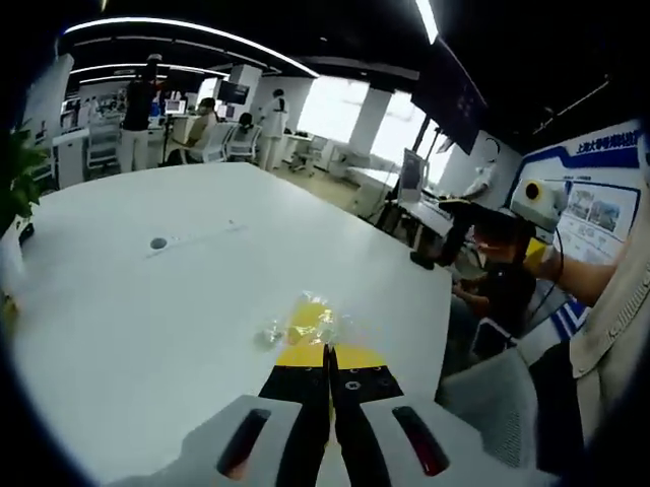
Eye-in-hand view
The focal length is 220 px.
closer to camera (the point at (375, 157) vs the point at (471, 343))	point at (471, 343)
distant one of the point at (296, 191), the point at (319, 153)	point at (319, 153)
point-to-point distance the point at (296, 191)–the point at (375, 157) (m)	4.20
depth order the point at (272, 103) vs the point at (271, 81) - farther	point at (271, 81)
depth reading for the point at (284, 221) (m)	0.64
